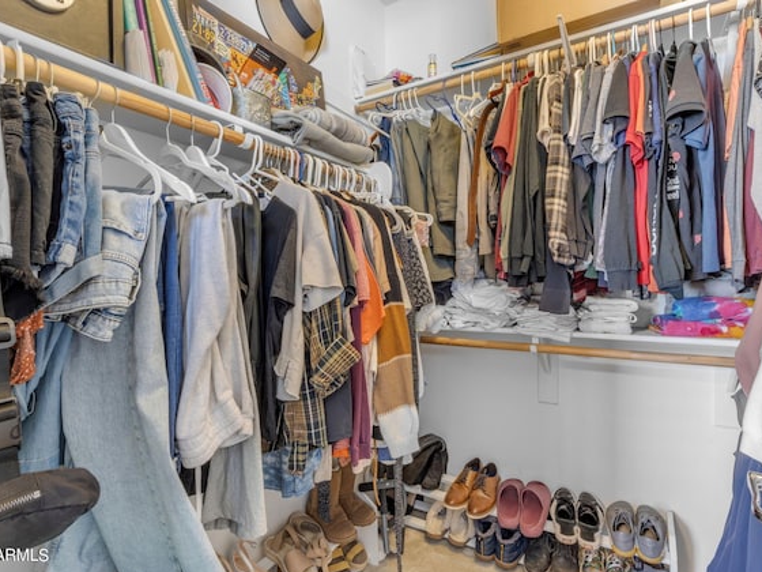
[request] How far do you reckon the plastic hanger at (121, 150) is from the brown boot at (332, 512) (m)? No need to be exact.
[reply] They're about 1.56 m apart.
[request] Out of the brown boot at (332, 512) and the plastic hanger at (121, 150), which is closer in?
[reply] Looks like the plastic hanger.
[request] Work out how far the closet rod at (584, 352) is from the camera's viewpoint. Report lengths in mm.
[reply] About 1846 mm from the camera.
